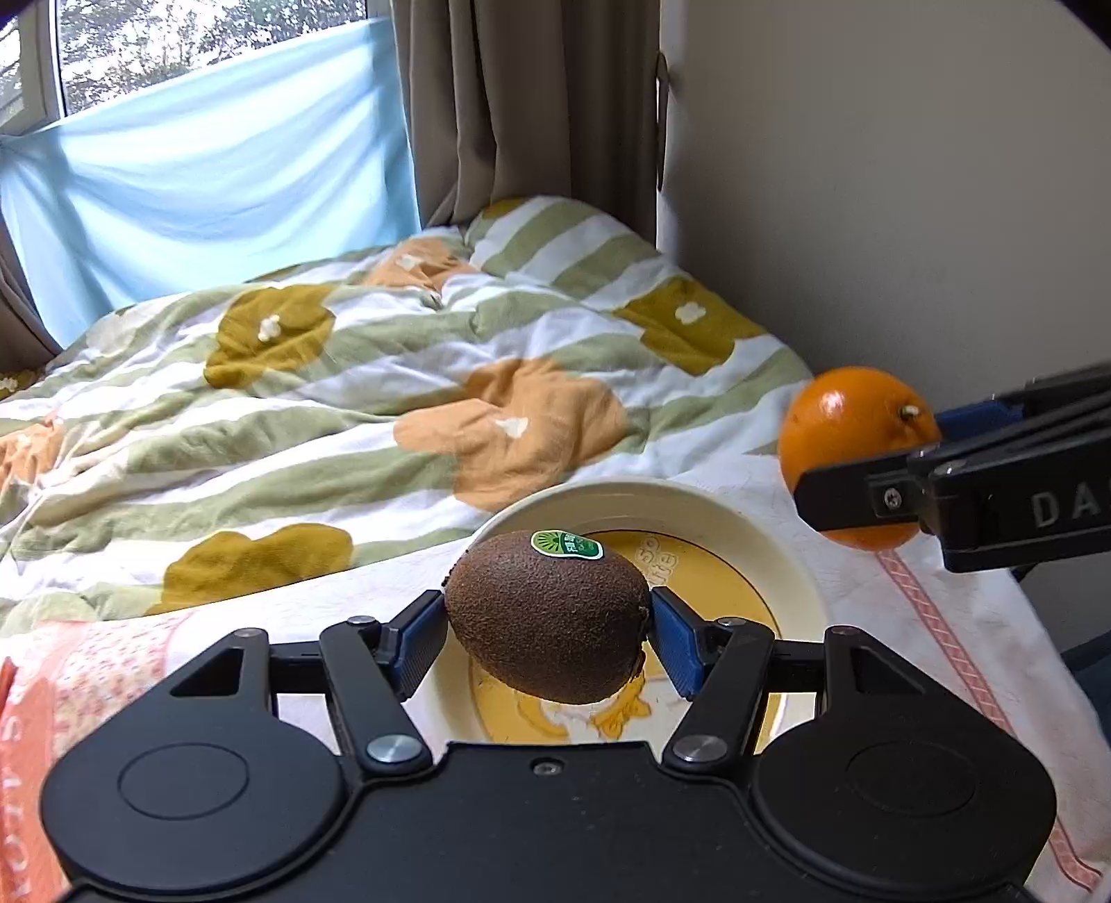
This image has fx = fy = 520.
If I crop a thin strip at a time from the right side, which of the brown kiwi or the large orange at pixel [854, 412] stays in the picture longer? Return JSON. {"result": "the brown kiwi"}
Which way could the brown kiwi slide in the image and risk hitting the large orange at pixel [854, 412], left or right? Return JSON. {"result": "right"}
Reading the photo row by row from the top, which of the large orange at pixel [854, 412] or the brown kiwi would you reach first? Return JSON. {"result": "the large orange"}
